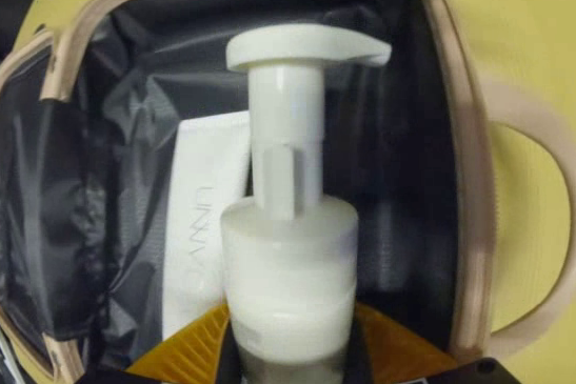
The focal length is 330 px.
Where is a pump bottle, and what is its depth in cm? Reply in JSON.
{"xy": [290, 292], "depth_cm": 9.4}
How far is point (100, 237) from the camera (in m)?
0.237
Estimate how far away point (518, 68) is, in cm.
17.6
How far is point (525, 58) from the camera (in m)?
0.176
